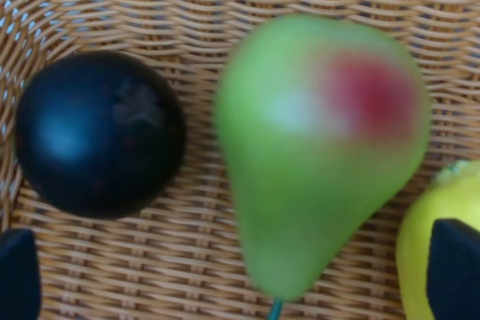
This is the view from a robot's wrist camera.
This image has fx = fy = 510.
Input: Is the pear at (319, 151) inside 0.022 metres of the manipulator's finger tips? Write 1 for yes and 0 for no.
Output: 0
